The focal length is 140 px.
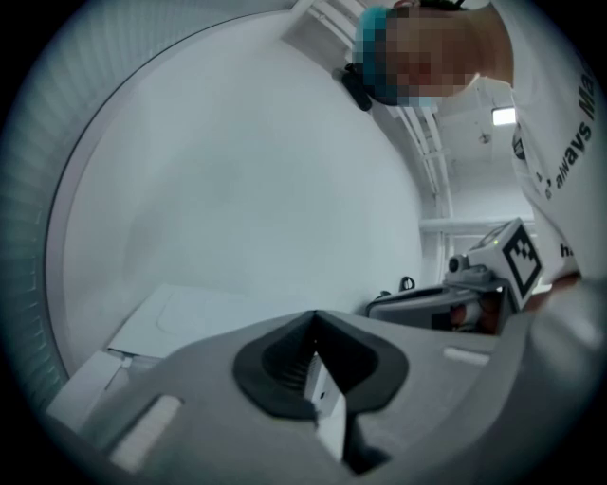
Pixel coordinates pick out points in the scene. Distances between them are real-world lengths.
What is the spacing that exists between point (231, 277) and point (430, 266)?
347.0 cm

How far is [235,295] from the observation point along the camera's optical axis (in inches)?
18.75

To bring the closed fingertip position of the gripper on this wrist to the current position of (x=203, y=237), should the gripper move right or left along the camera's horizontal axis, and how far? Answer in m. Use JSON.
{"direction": "left", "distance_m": 0.348}

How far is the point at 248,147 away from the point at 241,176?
14.1 centimetres

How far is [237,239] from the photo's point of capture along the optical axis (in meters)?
0.49

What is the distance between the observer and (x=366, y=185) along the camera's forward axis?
42.05 inches

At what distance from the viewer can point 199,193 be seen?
1.321ft

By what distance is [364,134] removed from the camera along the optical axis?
1.13 metres

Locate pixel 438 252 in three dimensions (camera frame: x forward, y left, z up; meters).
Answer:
(2.178, -2.553, -0.214)

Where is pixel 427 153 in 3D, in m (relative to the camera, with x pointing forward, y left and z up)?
(1.594, -1.852, 1.345)

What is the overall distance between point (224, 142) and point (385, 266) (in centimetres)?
149.7

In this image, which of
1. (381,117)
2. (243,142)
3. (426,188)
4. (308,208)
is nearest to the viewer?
(243,142)

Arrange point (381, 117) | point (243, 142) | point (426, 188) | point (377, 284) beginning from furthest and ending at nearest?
point (426, 188) → point (381, 117) → point (377, 284) → point (243, 142)

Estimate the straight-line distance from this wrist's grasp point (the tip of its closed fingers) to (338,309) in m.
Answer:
0.83

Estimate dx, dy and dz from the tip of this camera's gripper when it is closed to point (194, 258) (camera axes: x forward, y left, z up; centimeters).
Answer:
(28.4, 36.9, -0.1)

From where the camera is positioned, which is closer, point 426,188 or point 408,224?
point 408,224

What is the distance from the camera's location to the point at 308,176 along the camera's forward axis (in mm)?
703

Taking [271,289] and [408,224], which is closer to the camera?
[271,289]

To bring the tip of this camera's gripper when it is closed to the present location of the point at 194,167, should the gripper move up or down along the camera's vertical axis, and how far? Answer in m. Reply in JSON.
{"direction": "up", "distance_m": 0.309}

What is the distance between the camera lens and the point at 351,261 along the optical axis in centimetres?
91.7

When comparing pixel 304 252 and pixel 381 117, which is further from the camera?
pixel 381 117

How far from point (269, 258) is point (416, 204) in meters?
2.86

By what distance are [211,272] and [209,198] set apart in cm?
25.3

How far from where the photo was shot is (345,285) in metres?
0.88

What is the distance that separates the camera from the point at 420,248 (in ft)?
7.84

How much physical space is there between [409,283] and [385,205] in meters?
1.23

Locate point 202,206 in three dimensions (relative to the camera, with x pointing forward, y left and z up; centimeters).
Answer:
(41.0, 34.7, 11.5)
